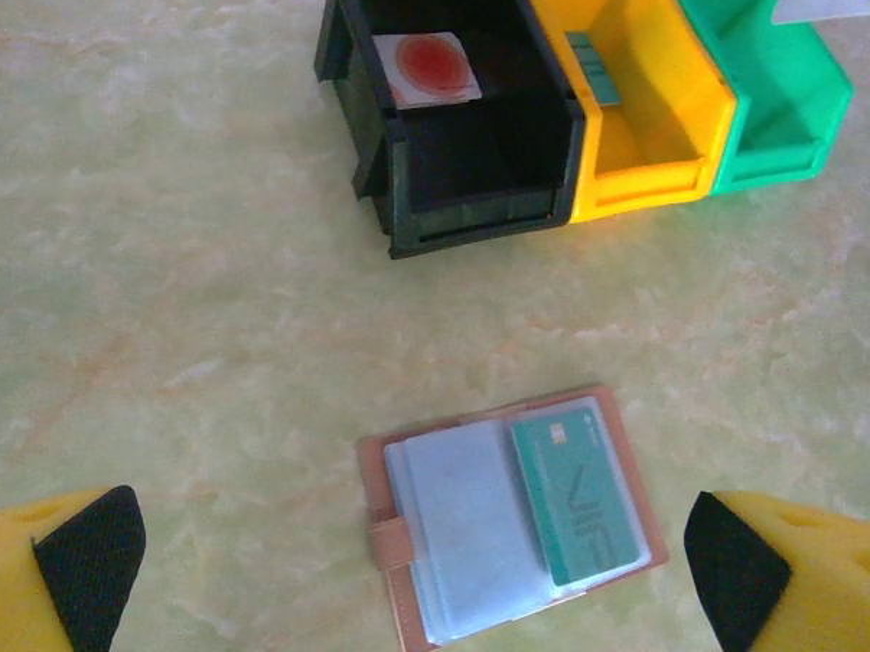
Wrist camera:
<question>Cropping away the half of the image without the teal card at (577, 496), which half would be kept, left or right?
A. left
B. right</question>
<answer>B</answer>
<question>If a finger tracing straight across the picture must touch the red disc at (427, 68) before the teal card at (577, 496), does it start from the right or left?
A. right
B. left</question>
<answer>B</answer>
